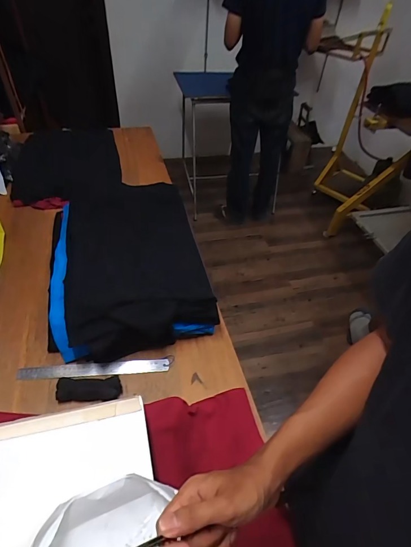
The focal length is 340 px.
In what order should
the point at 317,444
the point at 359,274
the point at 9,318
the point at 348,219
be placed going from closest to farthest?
the point at 317,444 < the point at 9,318 < the point at 359,274 < the point at 348,219

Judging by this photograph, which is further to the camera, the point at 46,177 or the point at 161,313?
the point at 46,177

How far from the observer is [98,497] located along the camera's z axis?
41.6 cm

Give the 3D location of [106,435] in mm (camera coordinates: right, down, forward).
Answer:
(-149, 246, 511)

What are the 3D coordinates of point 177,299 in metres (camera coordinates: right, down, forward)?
(-0.063, 0.059, 0.761)

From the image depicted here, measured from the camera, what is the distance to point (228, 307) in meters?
1.834

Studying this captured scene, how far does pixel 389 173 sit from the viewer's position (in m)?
2.204

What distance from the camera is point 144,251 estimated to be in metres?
0.974

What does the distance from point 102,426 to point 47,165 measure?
48.91 inches

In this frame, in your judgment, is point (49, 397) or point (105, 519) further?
point (49, 397)

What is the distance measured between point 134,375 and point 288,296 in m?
1.407

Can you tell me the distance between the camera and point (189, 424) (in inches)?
26.02

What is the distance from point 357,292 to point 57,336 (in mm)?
1770

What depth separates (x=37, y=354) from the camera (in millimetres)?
774

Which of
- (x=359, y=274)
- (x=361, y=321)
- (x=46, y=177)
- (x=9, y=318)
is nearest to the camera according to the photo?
(x=9, y=318)

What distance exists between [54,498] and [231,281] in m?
1.583

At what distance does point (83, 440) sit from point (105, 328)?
25.0 centimetres

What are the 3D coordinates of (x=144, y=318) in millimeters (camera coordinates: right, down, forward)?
(-132, 98, 733)

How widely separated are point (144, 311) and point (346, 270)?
1.710m

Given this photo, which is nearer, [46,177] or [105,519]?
[105,519]

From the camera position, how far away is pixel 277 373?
5.364 feet

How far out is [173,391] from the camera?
2.407 feet

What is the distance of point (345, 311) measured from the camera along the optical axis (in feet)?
6.366
